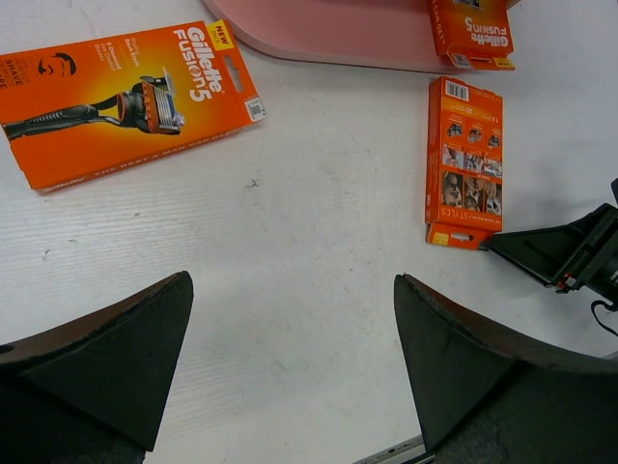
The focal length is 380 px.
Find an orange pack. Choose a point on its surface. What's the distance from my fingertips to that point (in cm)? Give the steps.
Where the fingertips would meet: pixel (294, 280), depth ≈ 14.9 cm
Orange pack: pixel (93, 108), depth ≈ 29.4 cm
Ahead = object depth - fingertip depth = 29.4 - 14.9 = 14.5 cm
Right of the fingertips ≈ -16.2 cm
Down from the fingertips ≈ -11.7 cm
Straight-line distance = √(ahead² + right² + down²) = √(14.5² + (-16.2)² + (-11.7)²) = 24.7 cm
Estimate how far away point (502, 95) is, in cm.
51.4
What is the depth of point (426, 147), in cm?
45.2
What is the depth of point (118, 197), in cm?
31.6
